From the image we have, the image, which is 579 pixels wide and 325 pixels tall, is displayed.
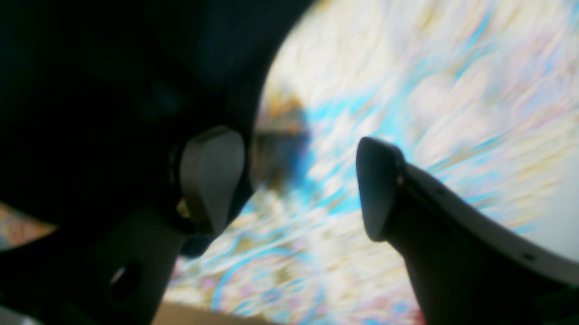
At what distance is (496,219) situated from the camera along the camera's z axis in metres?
0.23

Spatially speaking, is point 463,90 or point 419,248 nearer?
point 419,248

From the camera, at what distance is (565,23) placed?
0.19 meters

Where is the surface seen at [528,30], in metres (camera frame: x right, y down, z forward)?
(0.181, -0.101, 0.184)

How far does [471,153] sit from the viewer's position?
0.20 meters

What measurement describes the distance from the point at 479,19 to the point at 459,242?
190mm

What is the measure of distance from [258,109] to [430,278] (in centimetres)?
12.4

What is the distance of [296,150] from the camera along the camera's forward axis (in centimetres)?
17.0

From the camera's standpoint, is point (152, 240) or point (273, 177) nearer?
point (152, 240)

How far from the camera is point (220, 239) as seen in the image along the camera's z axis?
0.581 ft

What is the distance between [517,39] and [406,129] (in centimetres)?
10.9

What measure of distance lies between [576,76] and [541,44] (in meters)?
0.05

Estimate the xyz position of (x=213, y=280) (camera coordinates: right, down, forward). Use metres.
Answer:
(-0.057, 0.089, 0.186)

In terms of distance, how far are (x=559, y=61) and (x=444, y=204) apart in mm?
242

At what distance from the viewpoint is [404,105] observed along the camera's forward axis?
0.581 ft

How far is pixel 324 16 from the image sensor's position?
14.9 cm

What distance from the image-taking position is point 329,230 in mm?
195

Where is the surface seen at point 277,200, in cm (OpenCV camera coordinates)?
(-0.9, 2.7, 17.7)

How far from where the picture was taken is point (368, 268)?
0.21 metres

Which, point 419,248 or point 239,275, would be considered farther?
point 239,275

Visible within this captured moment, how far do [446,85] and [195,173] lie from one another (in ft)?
0.61
